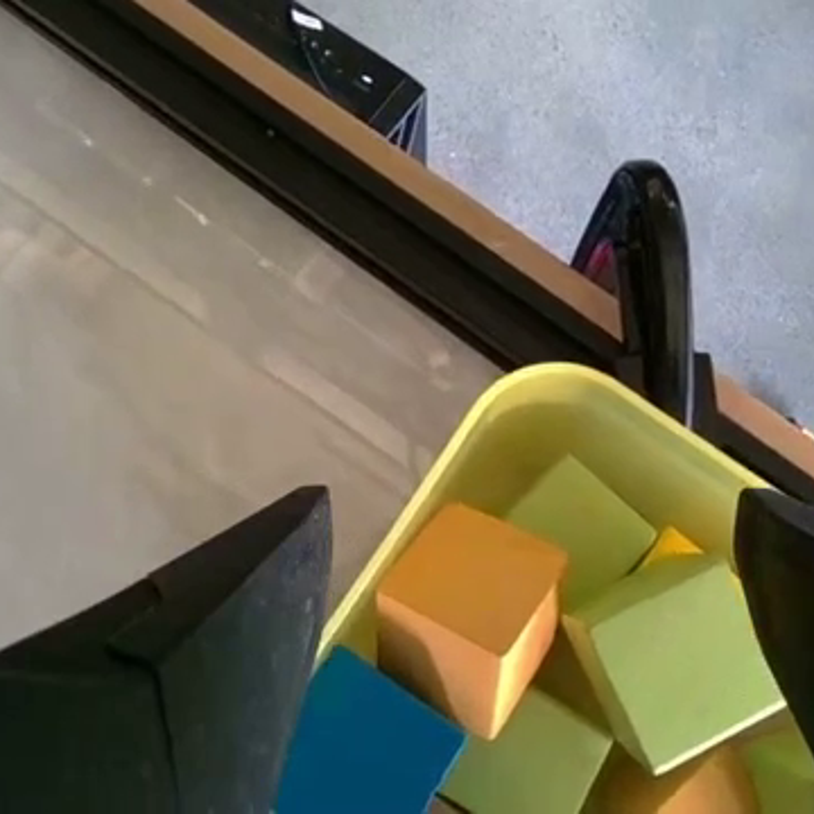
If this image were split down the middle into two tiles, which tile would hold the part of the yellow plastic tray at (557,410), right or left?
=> right
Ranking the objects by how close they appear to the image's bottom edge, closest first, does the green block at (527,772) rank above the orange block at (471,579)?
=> yes
